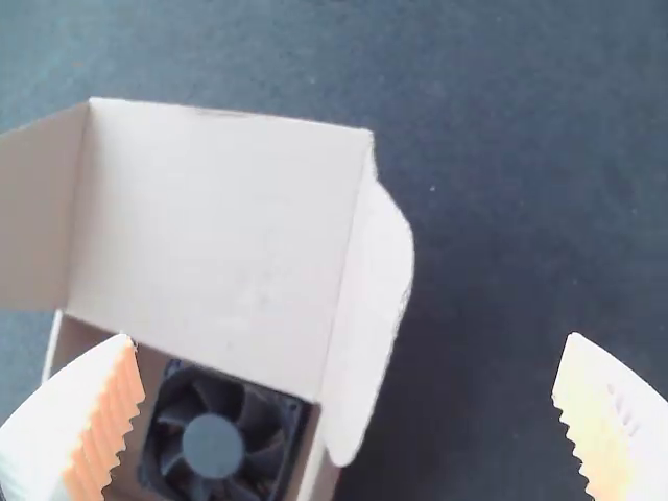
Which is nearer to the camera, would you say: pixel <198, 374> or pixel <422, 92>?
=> It looks like pixel <198, 374> is nearer.
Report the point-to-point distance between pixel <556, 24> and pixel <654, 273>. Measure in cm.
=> Around 20.3 cm, point to point.
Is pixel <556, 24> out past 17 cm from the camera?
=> yes
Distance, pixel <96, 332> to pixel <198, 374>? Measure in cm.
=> Best guess: 7.2 cm.
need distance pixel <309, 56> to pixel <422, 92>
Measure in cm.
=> It's about 9.1 cm.
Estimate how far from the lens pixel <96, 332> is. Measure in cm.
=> Roughly 33.0 cm.
